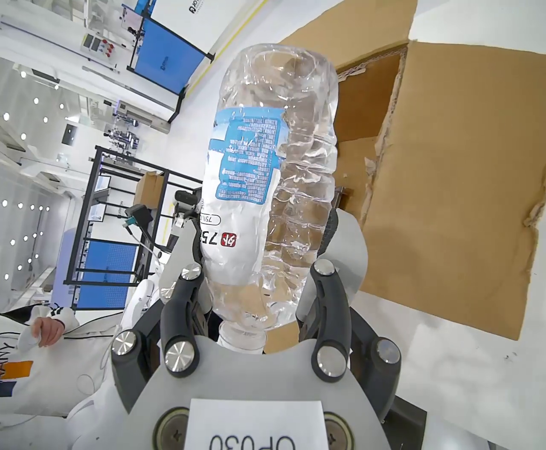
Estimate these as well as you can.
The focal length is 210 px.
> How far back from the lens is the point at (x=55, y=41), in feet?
About 9.4 ft.
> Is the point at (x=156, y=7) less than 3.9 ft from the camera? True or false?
False
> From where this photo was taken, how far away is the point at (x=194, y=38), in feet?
The camera is 9.9 ft from the point at (x=194, y=38).
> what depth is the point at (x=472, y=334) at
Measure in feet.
About 0.7 ft from the camera.
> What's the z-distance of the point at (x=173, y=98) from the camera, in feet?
I'd say 14.1 ft.
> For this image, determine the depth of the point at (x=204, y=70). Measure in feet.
I'd estimate 12.2 ft.
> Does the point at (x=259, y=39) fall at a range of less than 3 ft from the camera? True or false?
False
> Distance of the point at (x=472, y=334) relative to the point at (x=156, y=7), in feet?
Around 13.9 ft.
